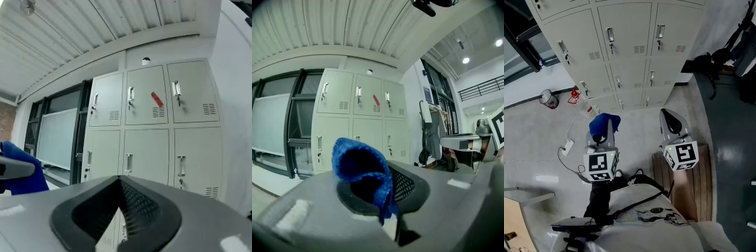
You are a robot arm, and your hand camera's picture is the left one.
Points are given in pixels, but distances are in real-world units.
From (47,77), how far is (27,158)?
2902 mm

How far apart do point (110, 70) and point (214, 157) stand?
5.979ft

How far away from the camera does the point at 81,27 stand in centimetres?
116.5

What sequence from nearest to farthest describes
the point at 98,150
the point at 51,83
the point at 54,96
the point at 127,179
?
the point at 127,179 → the point at 98,150 → the point at 51,83 → the point at 54,96

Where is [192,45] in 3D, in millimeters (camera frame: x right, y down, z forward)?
(860, -1017, 1077)

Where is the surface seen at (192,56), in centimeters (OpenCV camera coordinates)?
(80.0, -82.4, 105.4)

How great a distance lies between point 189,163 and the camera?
498 mm

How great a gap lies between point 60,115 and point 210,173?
2.562m

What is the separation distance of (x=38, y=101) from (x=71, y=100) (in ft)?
5.977

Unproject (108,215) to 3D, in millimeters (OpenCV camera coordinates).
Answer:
(-16, 83, 82)

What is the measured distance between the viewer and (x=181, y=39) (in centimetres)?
115.0

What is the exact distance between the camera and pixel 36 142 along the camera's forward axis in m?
2.239

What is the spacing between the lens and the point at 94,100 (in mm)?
797

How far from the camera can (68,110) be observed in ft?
6.763

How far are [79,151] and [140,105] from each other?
145.7 centimetres

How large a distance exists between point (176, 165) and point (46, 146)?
2653mm

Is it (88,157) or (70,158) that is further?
(70,158)

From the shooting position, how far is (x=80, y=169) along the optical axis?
169.1 centimetres

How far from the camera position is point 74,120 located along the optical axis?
1.935 metres

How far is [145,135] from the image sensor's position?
0.610 m

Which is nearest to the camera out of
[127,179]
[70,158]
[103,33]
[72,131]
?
[127,179]

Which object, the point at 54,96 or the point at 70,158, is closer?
the point at 70,158
